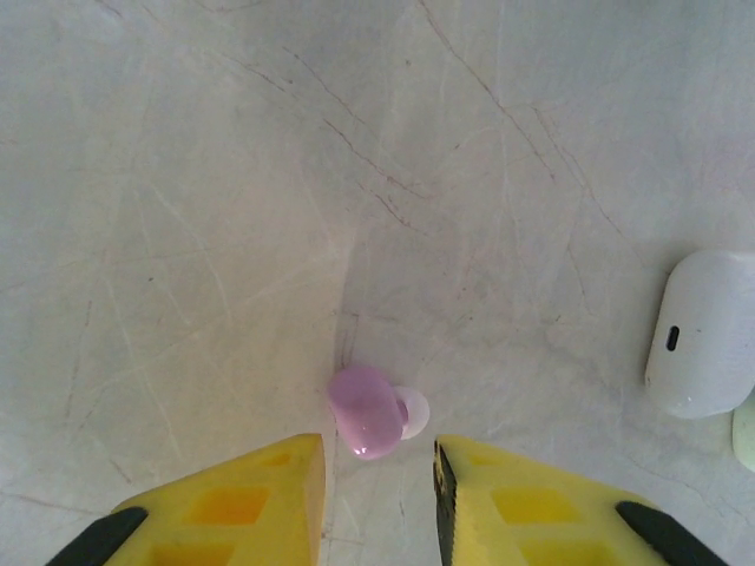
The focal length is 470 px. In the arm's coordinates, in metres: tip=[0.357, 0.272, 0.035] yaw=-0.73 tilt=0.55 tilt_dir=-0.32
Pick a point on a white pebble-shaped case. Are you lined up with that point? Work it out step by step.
White pebble-shaped case: at (701, 337)
Spot straight below the gripper: (359, 438)
Gap right in the picture ≈ 0.118 m
Gap up in the picture ≈ 0.002 m
Picture right, in the arm's axes = (cos(yaw), sin(yaw)) = (cos(-0.73), sin(-0.73)) = (0.745, -0.667)
Picture up, in the arm's axes = (-sin(yaw), cos(yaw)) = (0.667, 0.745)
Move = gap right × picture right + gap up × picture up = 0.118 × (0.745, -0.667) + 0.002 × (0.667, 0.745) = (0.089, -0.077) m
New position = tip + move = (0.357, 0.272) + (0.089, -0.077) = (0.446, 0.195) m
Length of the move = √(0.089² + (-0.077)²) = 0.118 m
Lined up (within 0.02 m)? 0.118 ≥ 0.02, so no
